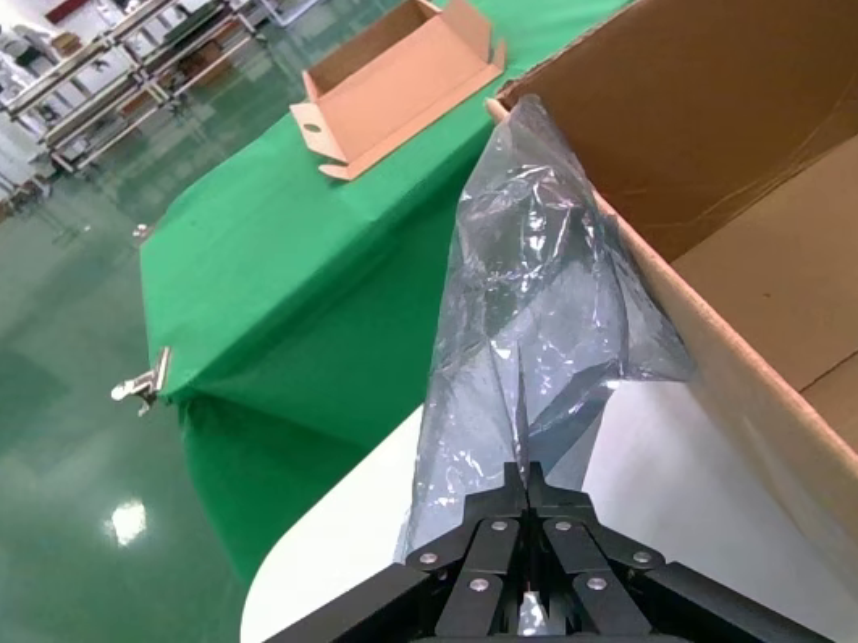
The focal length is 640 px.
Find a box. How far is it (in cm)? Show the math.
Position in the image: (419, 60)
Edge pixels: (306, 142), (482, 16)
Size in the image = sqrt((482 - 306)**2 + (142 - 16)**2) = 216 px
Real size ~ 29.4 cm
Depth = focal length * real size / size in the image = 640 * 29.4 / 216 = 87.1 cm
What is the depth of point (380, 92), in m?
0.914
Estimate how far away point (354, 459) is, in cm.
76.4
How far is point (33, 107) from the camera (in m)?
6.102
